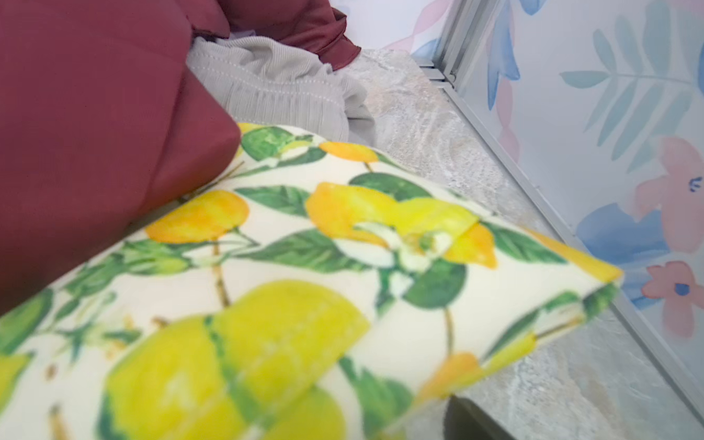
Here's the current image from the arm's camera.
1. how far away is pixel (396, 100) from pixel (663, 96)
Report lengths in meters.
0.186 m
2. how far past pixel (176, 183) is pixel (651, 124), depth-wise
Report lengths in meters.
0.236 m
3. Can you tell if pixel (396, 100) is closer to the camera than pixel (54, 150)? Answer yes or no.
no
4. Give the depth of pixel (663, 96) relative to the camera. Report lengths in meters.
0.297 m
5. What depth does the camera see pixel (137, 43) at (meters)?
0.067 m
